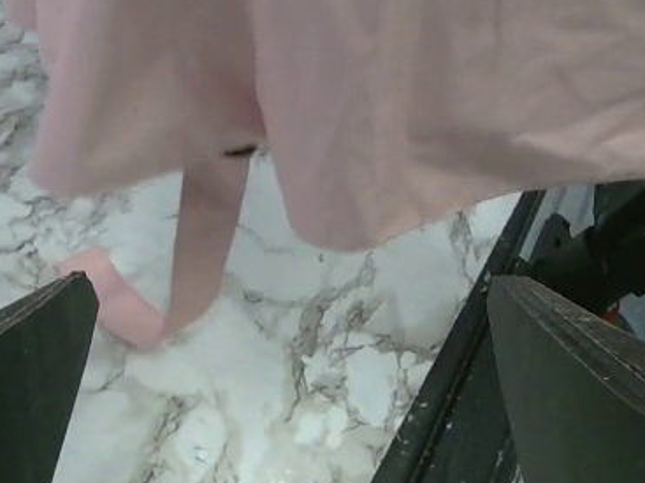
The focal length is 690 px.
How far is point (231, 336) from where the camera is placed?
412 mm

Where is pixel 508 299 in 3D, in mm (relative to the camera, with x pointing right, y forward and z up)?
(36, 134, -11)

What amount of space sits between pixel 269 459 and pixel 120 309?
0.116m

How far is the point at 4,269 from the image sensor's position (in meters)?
0.362

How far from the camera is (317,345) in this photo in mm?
441

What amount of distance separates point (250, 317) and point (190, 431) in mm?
85

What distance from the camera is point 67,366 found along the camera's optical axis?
137mm

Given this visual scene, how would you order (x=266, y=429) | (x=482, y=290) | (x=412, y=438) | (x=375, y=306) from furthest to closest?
(x=482, y=290), (x=375, y=306), (x=412, y=438), (x=266, y=429)

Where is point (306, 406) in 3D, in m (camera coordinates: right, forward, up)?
(-0.009, 0.412, -0.097)

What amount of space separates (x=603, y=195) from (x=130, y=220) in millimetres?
351

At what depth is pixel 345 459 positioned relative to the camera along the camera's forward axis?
0.405 meters

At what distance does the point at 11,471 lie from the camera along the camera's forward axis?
0.363 feet

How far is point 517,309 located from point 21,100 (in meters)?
0.389

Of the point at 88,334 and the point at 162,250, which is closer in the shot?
the point at 88,334

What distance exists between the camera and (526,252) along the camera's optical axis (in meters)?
0.620

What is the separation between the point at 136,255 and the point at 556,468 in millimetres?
334

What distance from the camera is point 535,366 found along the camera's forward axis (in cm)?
12.0

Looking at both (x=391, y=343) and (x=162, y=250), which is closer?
(x=162, y=250)

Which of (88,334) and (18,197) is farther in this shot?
(18,197)

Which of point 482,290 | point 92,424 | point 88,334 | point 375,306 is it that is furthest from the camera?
point 482,290

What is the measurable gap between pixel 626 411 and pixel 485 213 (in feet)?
1.799

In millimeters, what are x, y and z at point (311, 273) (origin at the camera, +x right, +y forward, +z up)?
(-7, 473, -21)

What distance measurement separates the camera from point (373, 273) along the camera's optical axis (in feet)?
1.650
